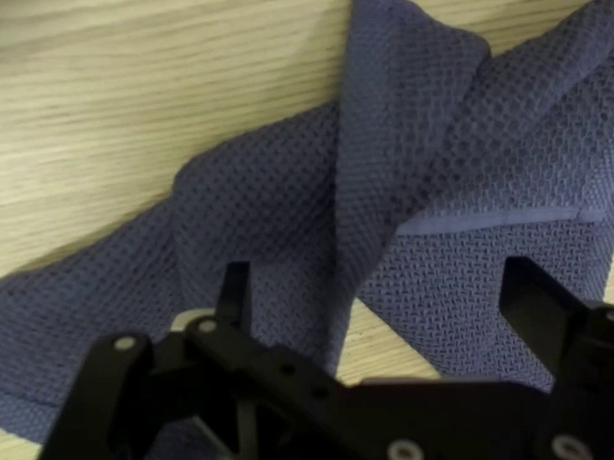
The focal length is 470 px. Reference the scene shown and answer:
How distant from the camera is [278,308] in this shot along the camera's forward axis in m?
0.193

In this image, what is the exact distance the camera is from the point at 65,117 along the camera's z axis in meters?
0.165

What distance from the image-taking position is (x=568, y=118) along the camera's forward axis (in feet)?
0.691

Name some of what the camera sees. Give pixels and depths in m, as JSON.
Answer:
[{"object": "slate-blue waffle-weave towel", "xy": [259, 223], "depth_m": 0.173}]

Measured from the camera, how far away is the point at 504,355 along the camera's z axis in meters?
0.255

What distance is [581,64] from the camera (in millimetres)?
166

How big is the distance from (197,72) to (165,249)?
6.8cm

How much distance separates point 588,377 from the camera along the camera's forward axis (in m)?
0.088

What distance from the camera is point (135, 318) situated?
0.614 ft

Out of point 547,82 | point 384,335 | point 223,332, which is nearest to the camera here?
point 223,332

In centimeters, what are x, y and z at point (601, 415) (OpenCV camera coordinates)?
(4.7, 3.0, 7.8)

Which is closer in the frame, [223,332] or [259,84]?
[223,332]

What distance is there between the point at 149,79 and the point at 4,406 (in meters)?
0.144

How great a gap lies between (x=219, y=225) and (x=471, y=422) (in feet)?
0.368

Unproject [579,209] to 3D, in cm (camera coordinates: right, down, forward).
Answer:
(13.8, -1.0, 24.2)

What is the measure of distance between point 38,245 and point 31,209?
0.015 meters

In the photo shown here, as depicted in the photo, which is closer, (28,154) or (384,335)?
(28,154)

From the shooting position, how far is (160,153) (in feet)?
0.591
